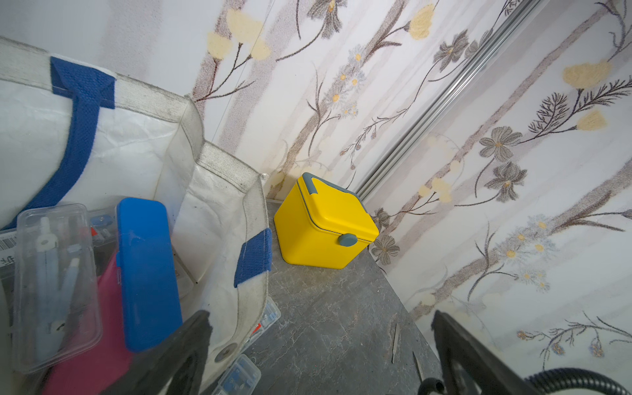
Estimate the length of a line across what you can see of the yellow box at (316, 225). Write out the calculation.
True span ~ 22.3 cm
Endpoints: (282, 203), (359, 252)
Apparent span = sqrt((359 - 282)**2 + (252 - 203)**2) = 91 px
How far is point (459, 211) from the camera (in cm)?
68.3
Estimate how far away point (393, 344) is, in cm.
53.5
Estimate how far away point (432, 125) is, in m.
0.772
